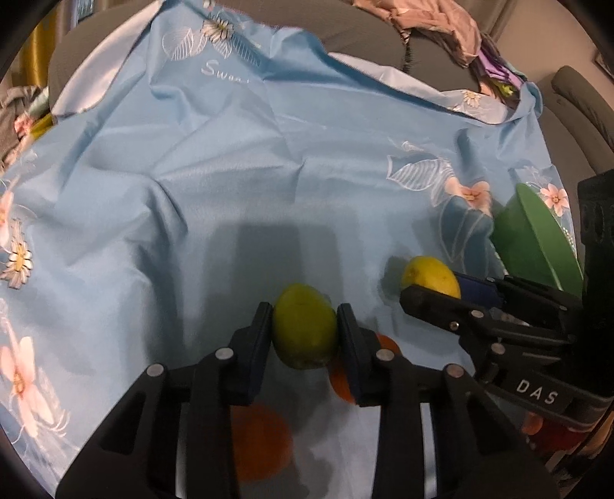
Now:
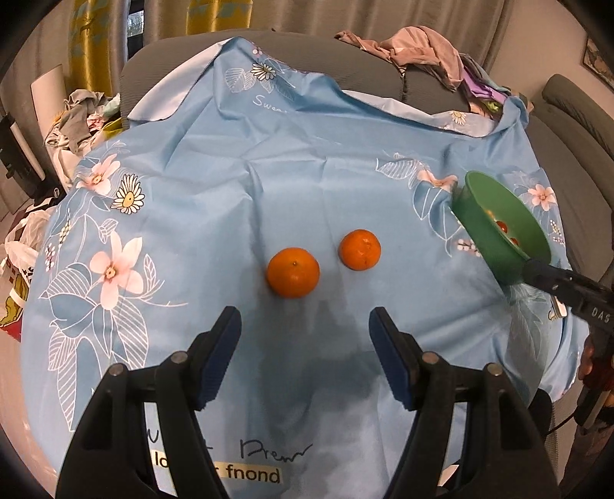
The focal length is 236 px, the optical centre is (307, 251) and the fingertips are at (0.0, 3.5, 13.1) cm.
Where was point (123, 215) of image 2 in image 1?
[10, 293]
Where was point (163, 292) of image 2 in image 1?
[74, 427]
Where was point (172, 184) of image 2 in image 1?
[48, 241]
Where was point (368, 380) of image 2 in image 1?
out of view
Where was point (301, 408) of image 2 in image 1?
out of view
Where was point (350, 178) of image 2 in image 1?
[346, 195]
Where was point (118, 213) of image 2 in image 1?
[6, 288]
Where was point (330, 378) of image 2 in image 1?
out of view
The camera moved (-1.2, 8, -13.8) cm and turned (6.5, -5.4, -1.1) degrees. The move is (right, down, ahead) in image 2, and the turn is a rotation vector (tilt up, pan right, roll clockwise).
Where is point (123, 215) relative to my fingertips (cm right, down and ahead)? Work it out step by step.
Same point in image 1: (10, 293)
Lens distortion: too large to triangulate
Depth by eye ≈ 21.7 cm
Right of the camera ≈ -22.3 cm
Down from the camera ≈ -4.3 cm
Offset = (right, down, depth) − fingertips = (-22.3, -4.3, 21.7) − (0.0, 3.5, 13.1) = (-22.3, -7.8, 8.6) cm
Between the fingers? no
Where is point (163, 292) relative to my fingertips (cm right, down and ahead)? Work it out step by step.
Same point in image 1: (74, 427)
Lens distortion: too large to triangulate
Depth by eye ≈ 19.1 cm
Right of the camera ≈ -13.8 cm
Down from the camera ≈ 4.0 cm
Offset = (right, down, depth) − fingertips = (-13.8, 4.0, 19.1) − (0.0, 3.5, 13.1) = (-13.8, 0.5, 6.0) cm
Between the fingers? no
